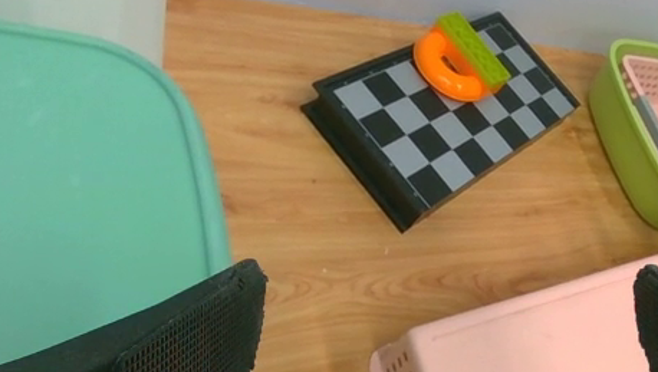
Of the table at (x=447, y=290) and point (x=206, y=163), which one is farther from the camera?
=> The table at (x=447, y=290)
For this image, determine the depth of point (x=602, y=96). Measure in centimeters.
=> 75.0 cm
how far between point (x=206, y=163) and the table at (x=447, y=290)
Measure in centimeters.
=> 37.2 cm
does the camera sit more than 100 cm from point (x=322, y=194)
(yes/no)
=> No
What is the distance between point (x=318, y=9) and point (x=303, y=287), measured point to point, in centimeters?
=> 33.1 cm
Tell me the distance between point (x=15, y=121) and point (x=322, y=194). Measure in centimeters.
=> 36.3 cm
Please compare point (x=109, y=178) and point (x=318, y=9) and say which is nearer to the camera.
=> Point (x=109, y=178)
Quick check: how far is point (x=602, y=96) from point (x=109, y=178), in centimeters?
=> 68.4 cm
